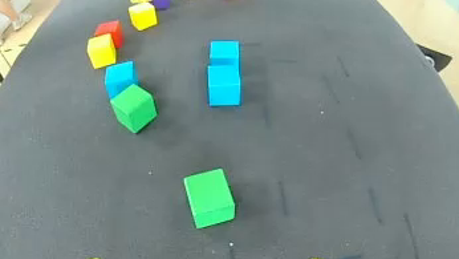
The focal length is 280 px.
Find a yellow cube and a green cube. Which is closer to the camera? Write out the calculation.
Yellow cube: pixel (98, 48), depth ~ 30.2 cm
Green cube: pixel (208, 191), depth ~ 19.7 cm
Compare the depths: 19.7 < 30.2
Closer to the camera: green cube
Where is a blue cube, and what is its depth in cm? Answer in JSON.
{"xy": [120, 79], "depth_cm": 26.5}
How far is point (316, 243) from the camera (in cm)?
20.3
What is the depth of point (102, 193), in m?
0.232
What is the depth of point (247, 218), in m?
0.217
